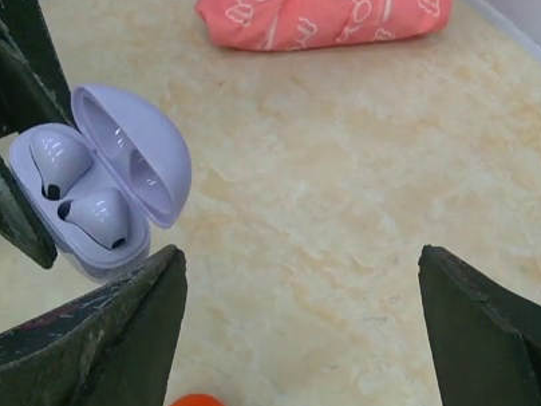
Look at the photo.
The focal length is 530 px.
Tell which is farther away: the charging case located at 93,192 or point 406,377. Reply in plain English. Point 406,377 is the more distant one.
Distance from point 72,350 to point 310,170 in inches? Reply in plain English. roughly 17.3 inches
Point 156,173 is how far from the charging case located at 93,192 in inches? Reply in plain English. I'd say 0.8 inches.
distance from point 158,184 to point 284,27 in inches? Reply in plain English. Best guess: 18.5 inches.
What depth does the camera see point 156,173 at in inches? Reply in plain English. Roughly 5.4 inches.
How far back from the lens is point 158,184 in inches? Reply in plain English. 5.6 inches or so.
Tell me the distance from the viewpoint to point 87,332. (in inches) Reply in plain English. It's 3.5 inches away.
Is it the case that point 72,350 is closer to the camera than point 310,170? Yes.
